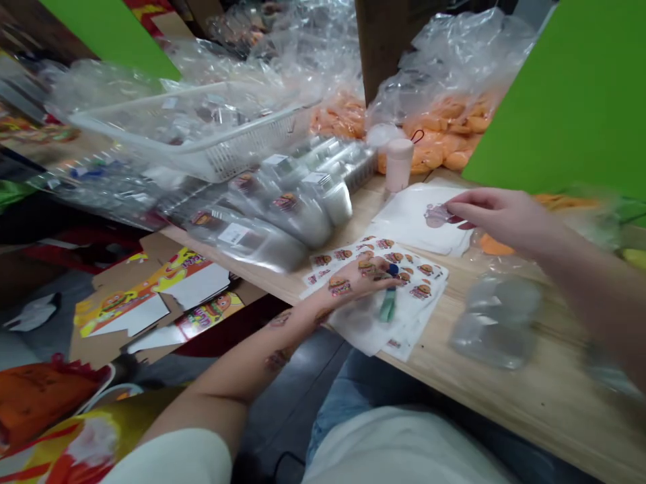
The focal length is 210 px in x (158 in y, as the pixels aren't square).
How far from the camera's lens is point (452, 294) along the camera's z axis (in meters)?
0.37

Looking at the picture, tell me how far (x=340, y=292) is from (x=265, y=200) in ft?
0.86

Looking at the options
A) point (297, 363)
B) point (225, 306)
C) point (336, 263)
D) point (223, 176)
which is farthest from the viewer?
point (297, 363)

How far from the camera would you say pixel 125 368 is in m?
1.27

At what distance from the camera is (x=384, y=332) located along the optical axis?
0.36 meters

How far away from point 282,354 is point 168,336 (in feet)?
1.47

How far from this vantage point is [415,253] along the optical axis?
43.0 cm

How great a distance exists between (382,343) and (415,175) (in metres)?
0.54

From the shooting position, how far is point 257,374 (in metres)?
0.26

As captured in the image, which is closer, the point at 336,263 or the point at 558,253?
the point at 558,253

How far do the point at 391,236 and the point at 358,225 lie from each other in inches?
3.68

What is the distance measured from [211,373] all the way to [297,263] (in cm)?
25.5

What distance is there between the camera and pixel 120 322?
60.5cm

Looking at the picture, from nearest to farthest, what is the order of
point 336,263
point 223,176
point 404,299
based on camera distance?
point 404,299 < point 336,263 < point 223,176

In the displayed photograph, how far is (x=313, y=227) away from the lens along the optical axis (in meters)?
0.43

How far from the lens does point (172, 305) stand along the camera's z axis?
0.60 metres

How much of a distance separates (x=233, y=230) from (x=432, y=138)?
554 millimetres

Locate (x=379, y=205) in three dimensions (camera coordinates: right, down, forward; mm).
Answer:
(147, -125, 533)

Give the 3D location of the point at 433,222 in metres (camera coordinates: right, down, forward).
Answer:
(0.137, -0.032, 0.246)

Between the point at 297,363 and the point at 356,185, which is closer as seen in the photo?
the point at 356,185

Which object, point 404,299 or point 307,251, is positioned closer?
point 404,299

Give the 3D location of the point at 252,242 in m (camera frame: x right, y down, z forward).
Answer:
(-0.107, 0.000, 0.344)

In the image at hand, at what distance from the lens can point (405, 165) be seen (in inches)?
18.39
